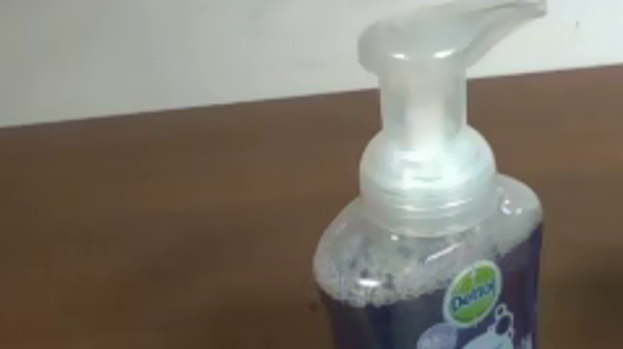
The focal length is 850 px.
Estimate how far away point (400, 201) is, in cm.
25.5
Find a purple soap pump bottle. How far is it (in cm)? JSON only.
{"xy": [428, 248], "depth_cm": 25.6}
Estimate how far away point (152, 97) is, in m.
0.646
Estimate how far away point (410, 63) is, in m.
0.241
